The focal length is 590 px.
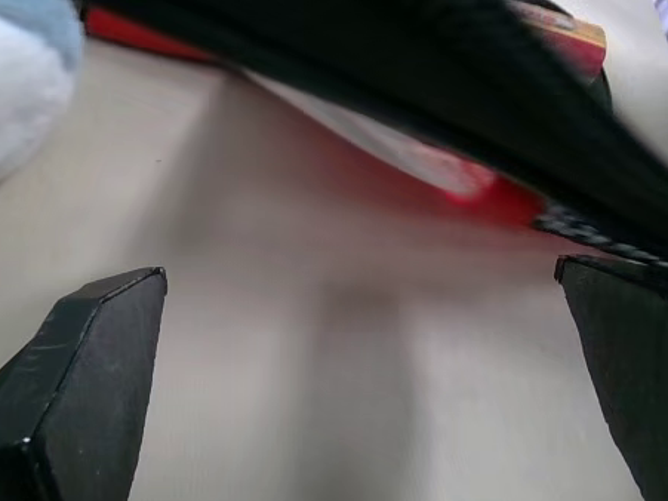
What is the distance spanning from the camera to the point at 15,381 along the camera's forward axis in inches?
2.51

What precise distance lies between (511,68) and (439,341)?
9.1 cm

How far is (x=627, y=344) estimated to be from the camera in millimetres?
87

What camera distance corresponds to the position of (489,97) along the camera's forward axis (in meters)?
0.062

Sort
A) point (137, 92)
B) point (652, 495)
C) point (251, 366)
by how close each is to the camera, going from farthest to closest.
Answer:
1. point (137, 92)
2. point (251, 366)
3. point (652, 495)

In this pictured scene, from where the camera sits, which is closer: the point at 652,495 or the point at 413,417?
the point at 652,495

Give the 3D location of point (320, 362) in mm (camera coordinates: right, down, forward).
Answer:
(-3, 24, 129)

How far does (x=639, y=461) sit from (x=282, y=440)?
6.2 cm

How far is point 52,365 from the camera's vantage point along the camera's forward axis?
0.065 metres

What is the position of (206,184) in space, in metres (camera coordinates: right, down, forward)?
(-0.034, -0.017, 0.153)

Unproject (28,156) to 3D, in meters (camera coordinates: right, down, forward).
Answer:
(-0.073, -0.022, 0.134)

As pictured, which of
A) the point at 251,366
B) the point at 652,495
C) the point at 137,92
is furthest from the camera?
the point at 137,92

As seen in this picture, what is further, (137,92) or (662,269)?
(137,92)

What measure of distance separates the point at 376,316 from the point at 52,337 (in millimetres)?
84

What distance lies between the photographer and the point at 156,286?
0.096m

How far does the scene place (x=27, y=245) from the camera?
4.86 inches

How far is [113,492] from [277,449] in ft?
0.149

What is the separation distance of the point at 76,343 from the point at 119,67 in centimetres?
12.3

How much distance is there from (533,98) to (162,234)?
0.099m

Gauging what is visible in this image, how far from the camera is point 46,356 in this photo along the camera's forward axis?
0.219 ft

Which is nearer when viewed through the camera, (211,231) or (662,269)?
(662,269)

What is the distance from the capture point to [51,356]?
0.067 m

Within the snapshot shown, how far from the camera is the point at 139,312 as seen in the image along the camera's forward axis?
88 millimetres
